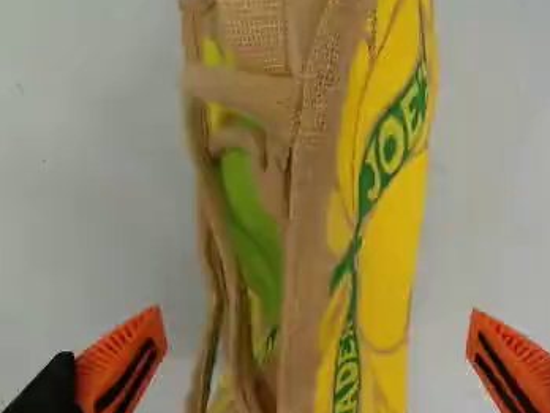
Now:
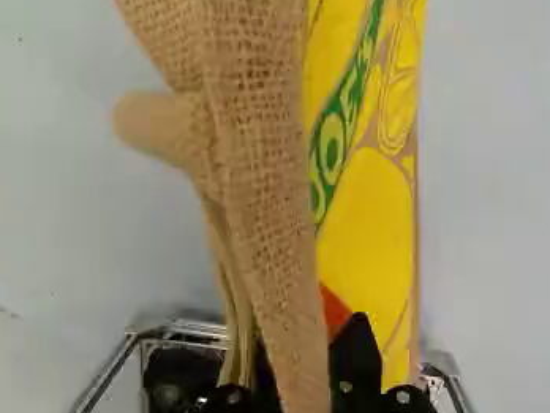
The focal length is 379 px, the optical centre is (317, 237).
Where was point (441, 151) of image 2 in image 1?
[445, 301]
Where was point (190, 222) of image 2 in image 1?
hidden
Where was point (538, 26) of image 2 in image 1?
out of view
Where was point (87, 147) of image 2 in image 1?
out of view
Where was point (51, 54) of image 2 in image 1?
out of view
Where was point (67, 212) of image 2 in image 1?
out of view
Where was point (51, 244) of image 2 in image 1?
out of view
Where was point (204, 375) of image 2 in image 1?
out of view
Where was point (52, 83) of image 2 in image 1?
out of view
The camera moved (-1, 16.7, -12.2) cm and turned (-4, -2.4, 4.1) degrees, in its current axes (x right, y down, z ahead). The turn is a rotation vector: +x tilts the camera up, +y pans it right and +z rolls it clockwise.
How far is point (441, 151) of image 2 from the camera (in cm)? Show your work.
In image 1: (445, 301)
Lens distortion: small
With the camera's turn undone = (445, 301) rotated by (4, 2.4, -4.1) degrees = (465, 265)
Parallax in y = 265 - 151 = 114 px
Pixels from centre = 265 - 237 = 28 px
Depth = (focal length · move down - pixels from centre · move ahead) / parallax = (379 · 16.7 - 28 · (-12.2)) / 114 = (6329.3 - (-341.6)) / 114 = 6670.9 / 114 = 58.5 cm
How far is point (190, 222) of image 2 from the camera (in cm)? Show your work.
In image 1: hidden, so can't triangulate
Estimated depth ≈ 63.4 cm
